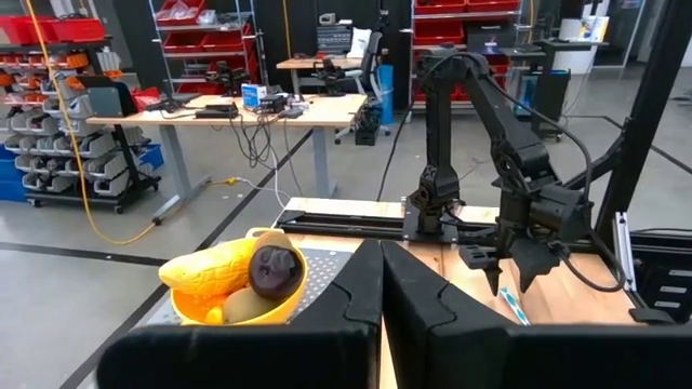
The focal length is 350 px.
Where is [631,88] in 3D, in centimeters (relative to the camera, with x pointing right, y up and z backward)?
(417.7, 161.9, -511.1)

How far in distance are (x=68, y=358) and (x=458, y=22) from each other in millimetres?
4530

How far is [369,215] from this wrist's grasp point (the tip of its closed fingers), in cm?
79.9

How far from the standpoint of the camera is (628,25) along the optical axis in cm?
510.3

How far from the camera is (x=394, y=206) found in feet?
3.177

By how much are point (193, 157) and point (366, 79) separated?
2.000 metres

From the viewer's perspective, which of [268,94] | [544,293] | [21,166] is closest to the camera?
[544,293]

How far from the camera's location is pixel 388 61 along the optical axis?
170.42 inches

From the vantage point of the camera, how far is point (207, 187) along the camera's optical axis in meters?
3.103

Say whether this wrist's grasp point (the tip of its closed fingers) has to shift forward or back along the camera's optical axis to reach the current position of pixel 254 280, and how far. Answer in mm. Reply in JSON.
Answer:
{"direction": "forward", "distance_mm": 251}

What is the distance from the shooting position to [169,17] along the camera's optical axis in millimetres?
4592

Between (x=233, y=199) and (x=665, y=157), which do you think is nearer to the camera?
(x=233, y=199)

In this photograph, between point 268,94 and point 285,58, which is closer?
point 268,94

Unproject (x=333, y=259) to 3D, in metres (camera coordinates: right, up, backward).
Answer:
(-0.023, -0.095, -0.533)

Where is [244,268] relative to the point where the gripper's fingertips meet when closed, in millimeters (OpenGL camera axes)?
(-131, -64, -298)

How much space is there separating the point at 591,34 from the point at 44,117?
15.814ft

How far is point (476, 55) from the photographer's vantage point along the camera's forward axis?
0.606 meters

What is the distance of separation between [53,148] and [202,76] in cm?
255.4

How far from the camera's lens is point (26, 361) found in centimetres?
157.4

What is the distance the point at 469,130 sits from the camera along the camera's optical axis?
418.3 centimetres

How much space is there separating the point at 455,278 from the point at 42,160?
335.4 centimetres

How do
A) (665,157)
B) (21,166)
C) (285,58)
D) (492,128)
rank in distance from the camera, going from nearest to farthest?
1. (492,128)
2. (21,166)
3. (665,157)
4. (285,58)

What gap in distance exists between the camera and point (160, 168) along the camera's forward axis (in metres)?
3.336

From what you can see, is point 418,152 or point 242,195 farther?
point 418,152

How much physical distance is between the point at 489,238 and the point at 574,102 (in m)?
4.768

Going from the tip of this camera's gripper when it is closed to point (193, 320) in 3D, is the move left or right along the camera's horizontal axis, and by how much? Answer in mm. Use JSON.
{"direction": "left", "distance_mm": 164}

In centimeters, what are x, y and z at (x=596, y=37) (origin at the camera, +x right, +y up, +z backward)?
(243.8, 158.2, -341.3)
